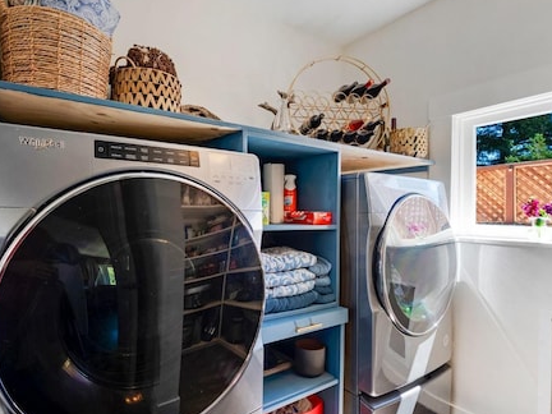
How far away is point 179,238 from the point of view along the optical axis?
78cm

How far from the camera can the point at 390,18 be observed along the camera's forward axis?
2169mm

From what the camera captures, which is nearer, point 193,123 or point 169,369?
point 169,369

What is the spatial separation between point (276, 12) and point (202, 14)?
511 mm

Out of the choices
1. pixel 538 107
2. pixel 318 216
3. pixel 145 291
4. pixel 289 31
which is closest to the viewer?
pixel 145 291

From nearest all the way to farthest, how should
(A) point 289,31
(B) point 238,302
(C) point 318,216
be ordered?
(B) point 238,302
(C) point 318,216
(A) point 289,31

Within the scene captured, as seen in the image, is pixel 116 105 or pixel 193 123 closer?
pixel 116 105

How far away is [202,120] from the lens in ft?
3.31

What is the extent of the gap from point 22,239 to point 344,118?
1945mm

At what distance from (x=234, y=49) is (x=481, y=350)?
2292 millimetres

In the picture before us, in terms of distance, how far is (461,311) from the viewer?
1.89 metres

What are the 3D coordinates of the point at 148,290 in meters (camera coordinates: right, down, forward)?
(-0.32, 0.21, 0.73)

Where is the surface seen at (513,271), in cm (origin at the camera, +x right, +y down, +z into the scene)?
(126, 35, 173)

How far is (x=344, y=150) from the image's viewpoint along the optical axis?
1.51m

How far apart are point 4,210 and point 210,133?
70 cm

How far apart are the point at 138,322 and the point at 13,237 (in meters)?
0.33

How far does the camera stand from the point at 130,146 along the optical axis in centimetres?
75

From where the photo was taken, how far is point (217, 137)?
1193 mm

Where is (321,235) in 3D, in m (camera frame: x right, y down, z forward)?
(0.21, 0.14, 1.51)

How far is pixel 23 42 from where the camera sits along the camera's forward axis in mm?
818

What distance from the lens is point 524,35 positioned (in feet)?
5.58

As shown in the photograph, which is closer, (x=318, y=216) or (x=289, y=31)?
(x=318, y=216)

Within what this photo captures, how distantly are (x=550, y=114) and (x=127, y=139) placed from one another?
212cm
